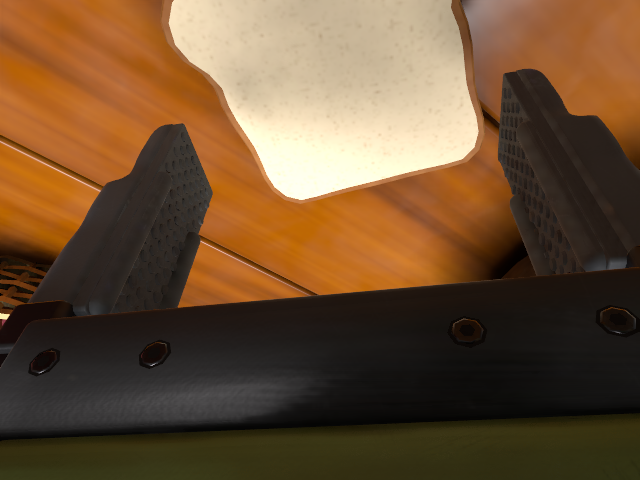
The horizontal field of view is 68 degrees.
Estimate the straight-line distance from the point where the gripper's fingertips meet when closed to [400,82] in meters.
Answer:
0.050

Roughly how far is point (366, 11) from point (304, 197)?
9.1cm

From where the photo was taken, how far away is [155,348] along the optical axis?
0.068 metres

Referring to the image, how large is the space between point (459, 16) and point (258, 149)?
0.096 m

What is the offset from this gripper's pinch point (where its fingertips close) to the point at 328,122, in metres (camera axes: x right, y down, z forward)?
(-0.003, -0.017, 0.048)

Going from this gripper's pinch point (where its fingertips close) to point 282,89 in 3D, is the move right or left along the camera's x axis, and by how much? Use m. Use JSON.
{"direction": "left", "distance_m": 0.022}

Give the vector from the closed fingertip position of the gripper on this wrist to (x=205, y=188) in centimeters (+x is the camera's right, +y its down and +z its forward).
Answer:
(-4.5, 1.4, 1.0)

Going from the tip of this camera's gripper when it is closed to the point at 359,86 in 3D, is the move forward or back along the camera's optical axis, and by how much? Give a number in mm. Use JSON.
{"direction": "forward", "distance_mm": 35}

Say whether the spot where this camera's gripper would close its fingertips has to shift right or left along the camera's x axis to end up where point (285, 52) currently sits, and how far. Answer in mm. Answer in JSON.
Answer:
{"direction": "left", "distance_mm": 20}

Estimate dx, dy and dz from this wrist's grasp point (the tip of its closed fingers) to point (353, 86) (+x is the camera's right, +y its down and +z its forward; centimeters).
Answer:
(0.6, -2.8, 3.5)

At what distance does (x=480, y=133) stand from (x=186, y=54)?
12.1 centimetres

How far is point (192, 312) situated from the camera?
73 mm

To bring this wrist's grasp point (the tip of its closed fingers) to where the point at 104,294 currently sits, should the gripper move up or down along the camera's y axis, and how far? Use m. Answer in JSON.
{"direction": "down", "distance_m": 0.043}

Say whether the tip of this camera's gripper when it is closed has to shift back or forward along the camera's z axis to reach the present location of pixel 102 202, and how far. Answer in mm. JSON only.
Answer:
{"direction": "back", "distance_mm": 30}

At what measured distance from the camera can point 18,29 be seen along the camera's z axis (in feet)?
0.620

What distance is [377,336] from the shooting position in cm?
6.3

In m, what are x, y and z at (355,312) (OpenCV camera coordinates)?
(0.005, 0.010, 0.067)

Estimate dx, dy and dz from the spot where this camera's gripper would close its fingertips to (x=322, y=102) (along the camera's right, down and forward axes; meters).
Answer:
(-0.006, -0.024, 0.041)

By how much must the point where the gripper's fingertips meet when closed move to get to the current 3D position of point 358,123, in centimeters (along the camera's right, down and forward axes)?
(0.9, -1.7, 4.8)

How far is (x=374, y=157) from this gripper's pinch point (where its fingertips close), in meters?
0.063
